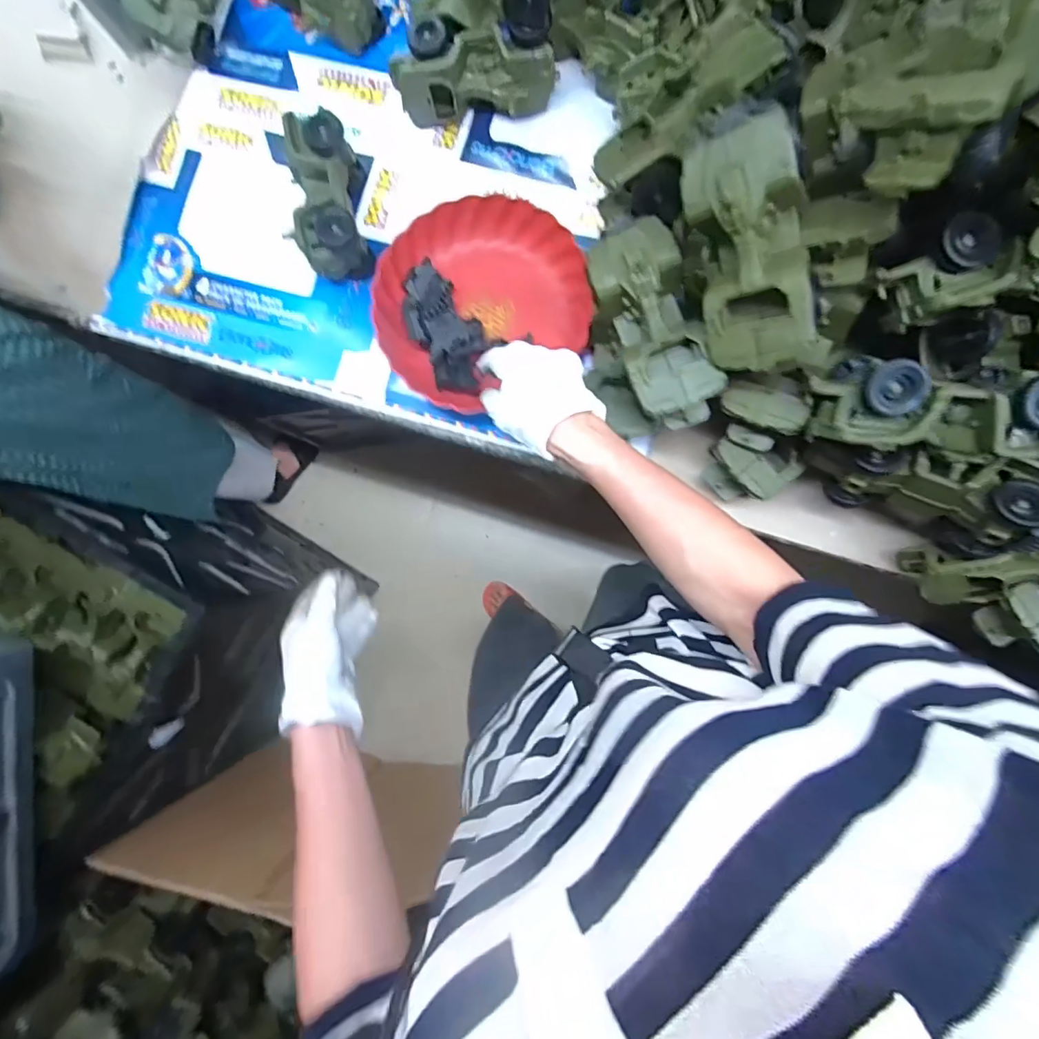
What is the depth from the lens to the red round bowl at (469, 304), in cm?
60.1
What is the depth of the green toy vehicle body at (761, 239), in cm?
41.0
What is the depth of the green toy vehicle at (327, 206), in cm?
59.8
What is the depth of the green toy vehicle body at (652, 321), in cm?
48.0
